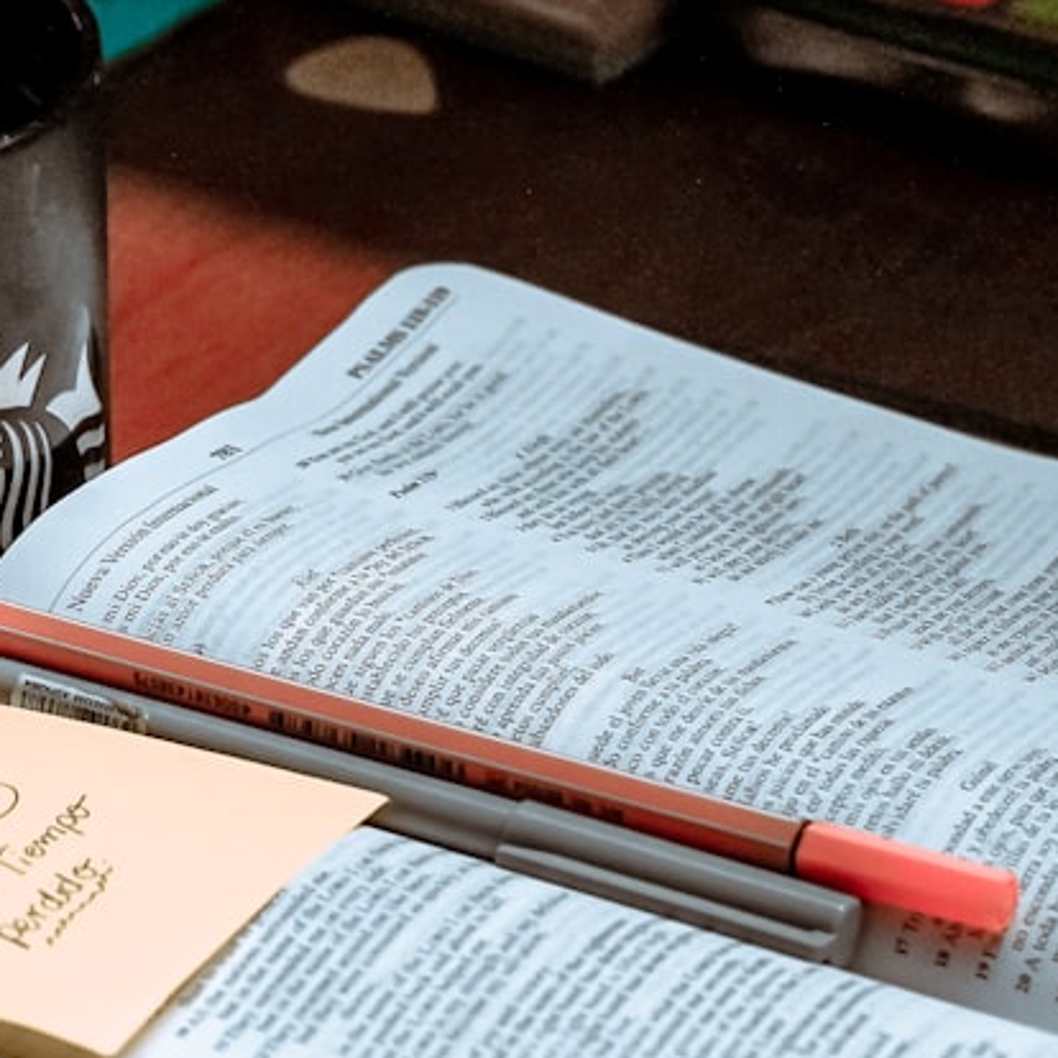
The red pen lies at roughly 0.643 meters from the camera.
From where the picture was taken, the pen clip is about 0.628 meters away.
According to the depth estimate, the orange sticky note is 0.630 meters from the camera.
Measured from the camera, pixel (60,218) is 0.676 meters away.
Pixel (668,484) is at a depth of 0.718 meters.
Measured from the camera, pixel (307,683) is 0.664 meters away.
